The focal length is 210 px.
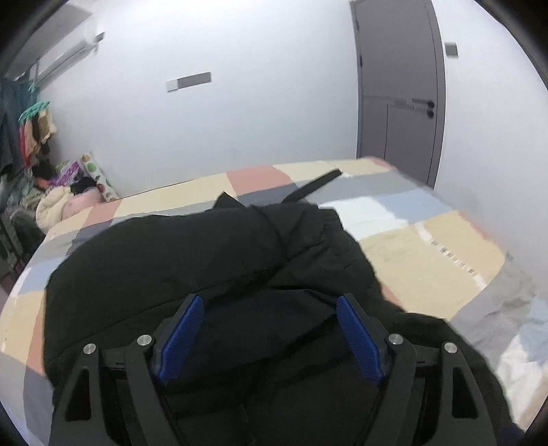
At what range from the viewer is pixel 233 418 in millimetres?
150

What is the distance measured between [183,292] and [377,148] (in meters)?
1.792

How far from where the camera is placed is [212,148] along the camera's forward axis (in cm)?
153.7

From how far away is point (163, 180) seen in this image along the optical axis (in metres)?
1.581

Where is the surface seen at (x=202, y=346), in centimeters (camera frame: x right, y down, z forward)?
(-5.4, 8.3, 14.2)

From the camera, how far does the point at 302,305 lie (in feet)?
0.563

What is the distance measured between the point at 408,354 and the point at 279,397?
15.9 centimetres

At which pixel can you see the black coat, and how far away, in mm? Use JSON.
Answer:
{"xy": [178, 261], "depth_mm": 161}

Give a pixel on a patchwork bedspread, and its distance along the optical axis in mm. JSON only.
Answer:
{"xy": [428, 247], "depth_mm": 369}

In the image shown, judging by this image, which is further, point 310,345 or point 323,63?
point 323,63

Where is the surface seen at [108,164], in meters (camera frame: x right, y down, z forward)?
(-1.417, -0.652, 1.337)

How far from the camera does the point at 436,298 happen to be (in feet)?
0.881

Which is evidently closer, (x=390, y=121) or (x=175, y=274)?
(x=175, y=274)

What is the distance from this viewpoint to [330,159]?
1.782 metres

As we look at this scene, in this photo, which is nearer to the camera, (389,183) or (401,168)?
(389,183)

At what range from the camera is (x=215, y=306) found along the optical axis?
6.28 inches

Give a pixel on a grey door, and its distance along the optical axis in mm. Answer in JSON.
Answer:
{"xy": [399, 93], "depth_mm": 993}

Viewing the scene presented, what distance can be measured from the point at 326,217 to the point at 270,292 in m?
0.104

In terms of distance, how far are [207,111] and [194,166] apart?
465 mm

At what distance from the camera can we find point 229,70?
1.185 metres
